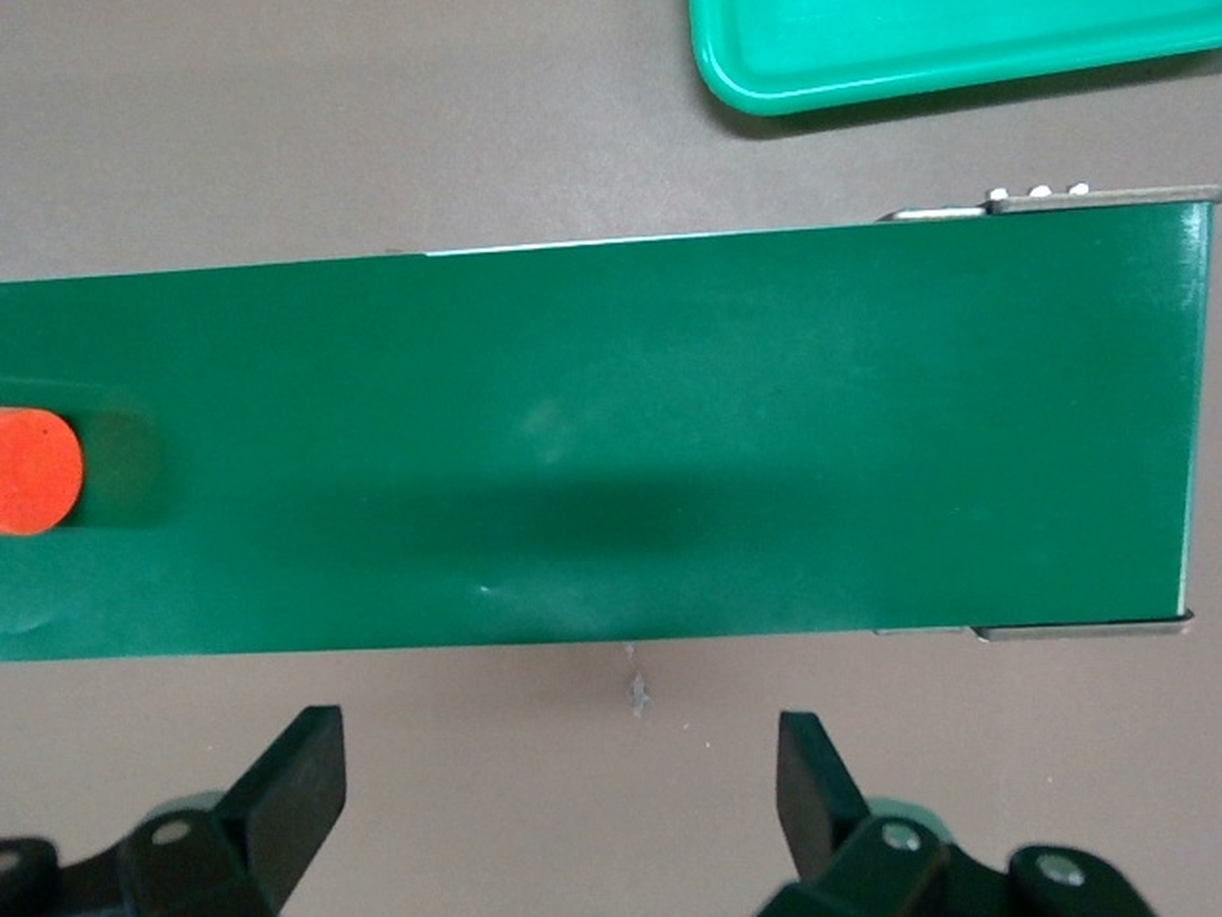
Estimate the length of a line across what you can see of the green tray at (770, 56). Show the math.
True size ≈ 17.3 cm
Opposite edges: (697, 57), (1144, 57)
Size in the image = 1144 − 697 = 447 px
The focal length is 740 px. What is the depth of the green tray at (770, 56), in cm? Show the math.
Distance from the camera = focal length × true size / size in the image = 740 × 17.3 / 447 = 28.6 cm
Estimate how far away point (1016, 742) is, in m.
0.358
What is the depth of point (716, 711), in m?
0.362
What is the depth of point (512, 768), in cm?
37.3
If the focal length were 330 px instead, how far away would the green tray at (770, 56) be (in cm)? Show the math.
Distance from the camera = focal length × true size / size in the image = 330 × 17.3 / 447 = 12.8 cm
